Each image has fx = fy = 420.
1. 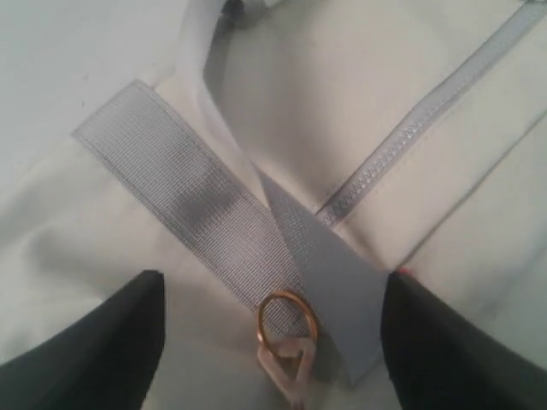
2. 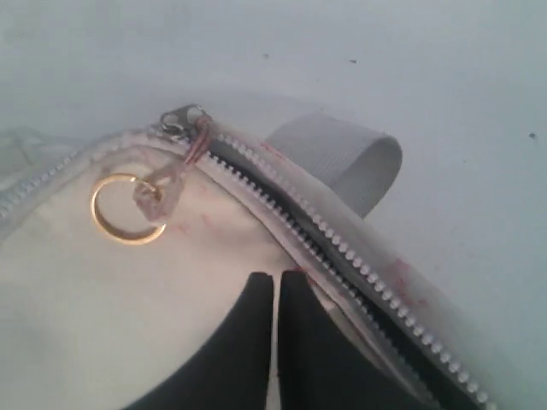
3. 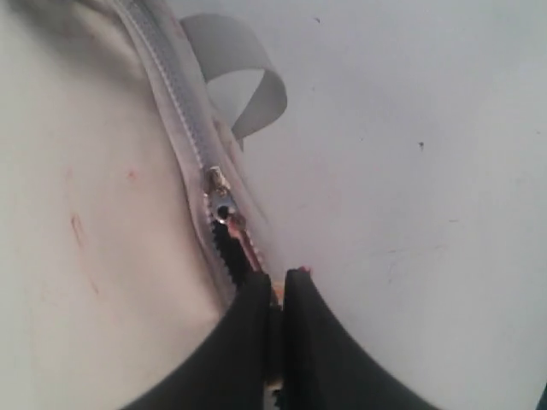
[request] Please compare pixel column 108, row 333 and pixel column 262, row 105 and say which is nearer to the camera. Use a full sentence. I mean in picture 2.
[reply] Of pixel column 108, row 333 and pixel column 262, row 105, the one in front from the camera's view is pixel column 108, row 333.
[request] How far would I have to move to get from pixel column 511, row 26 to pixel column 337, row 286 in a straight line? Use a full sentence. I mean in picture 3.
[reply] The Euclidean distance from pixel column 511, row 26 to pixel column 337, row 286 measures 25.4 centimetres.
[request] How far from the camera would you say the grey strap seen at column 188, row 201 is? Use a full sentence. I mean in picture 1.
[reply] The photo places the grey strap seen at column 188, row 201 at a depth of 18.0 centimetres.
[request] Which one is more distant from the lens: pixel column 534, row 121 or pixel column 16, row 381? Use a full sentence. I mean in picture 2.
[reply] Of pixel column 534, row 121 and pixel column 16, row 381, the more remote from the camera is pixel column 534, row 121.
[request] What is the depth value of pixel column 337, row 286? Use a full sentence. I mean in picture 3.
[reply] Relative to the camera, pixel column 337, row 286 sits at a depth of 30.1 centimetres.
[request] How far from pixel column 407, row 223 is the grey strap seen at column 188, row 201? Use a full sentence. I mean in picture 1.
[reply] In the real scene, the grey strap seen at column 188, row 201 and pixel column 407, row 223 are separated by 10.3 centimetres, point to point.
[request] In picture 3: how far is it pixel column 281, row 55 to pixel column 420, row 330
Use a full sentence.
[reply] Between pixel column 281, row 55 and pixel column 420, row 330, the distance is 22.4 centimetres.
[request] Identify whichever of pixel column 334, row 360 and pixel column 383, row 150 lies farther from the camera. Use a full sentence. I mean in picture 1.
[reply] Of pixel column 334, row 360 and pixel column 383, row 150, the one farther from the camera is pixel column 383, row 150.
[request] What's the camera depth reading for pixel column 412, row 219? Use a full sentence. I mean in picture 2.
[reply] Measured from the camera, pixel column 412, row 219 is 24.8 centimetres away.
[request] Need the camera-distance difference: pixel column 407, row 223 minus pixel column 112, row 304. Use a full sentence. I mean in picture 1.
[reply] Pixel column 407, row 223 is farther from the camera than pixel column 112, row 304 by 10.7 centimetres.
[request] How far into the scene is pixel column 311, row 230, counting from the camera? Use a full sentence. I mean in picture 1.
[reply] Pixel column 311, row 230 sits 18.5 centimetres from the camera.
